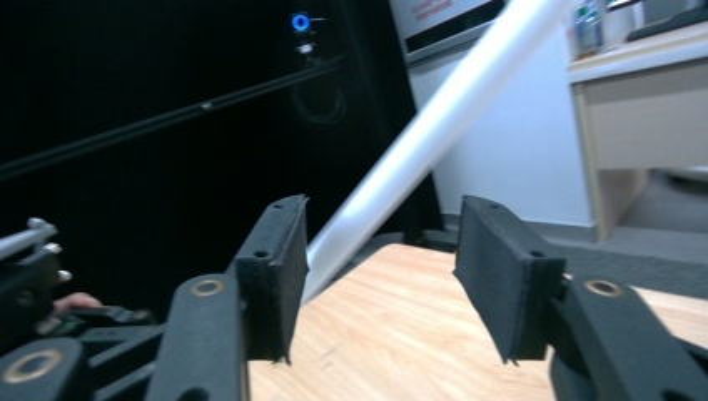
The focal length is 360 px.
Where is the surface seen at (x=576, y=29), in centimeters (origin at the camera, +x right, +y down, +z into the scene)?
(80.7, -61.6, 129.9)

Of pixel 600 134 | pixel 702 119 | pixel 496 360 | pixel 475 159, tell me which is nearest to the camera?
pixel 496 360

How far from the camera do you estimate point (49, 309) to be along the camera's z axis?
0.648 feet

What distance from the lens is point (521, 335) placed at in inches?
2.95

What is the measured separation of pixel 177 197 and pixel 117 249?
0.262 metres

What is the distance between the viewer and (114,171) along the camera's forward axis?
1.218 m

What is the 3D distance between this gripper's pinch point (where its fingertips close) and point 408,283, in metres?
0.536

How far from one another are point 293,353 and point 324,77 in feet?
4.602

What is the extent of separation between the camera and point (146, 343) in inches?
2.45

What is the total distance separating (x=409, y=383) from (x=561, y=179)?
54.28 inches

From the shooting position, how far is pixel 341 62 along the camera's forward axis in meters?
1.735

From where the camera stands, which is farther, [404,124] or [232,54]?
[404,124]

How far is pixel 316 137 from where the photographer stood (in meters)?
1.701

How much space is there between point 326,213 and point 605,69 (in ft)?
4.033

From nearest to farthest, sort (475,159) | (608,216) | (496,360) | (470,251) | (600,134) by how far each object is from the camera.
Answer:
1. (470,251)
2. (496,360)
3. (600,134)
4. (608,216)
5. (475,159)

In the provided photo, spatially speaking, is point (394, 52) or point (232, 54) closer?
point (232, 54)

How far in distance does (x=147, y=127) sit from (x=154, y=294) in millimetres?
603

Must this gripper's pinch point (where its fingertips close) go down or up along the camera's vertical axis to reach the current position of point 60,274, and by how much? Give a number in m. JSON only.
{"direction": "down", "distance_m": 0.037}

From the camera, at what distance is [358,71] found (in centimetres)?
170.0

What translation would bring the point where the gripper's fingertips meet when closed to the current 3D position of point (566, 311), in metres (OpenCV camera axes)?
(0.031, 0.014, -0.046)

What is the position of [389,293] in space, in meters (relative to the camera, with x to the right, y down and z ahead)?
(0.062, 0.158, 0.615)

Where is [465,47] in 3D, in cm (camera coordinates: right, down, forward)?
(48.8, -66.6, 157.9)

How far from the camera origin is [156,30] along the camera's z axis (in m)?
1.265

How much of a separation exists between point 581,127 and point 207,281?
1603 mm

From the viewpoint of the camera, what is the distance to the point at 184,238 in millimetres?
1375

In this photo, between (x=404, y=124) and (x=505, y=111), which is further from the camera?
(x=404, y=124)

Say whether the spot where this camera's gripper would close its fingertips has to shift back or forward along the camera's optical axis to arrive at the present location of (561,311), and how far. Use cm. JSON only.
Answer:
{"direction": "back", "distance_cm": 4.4}
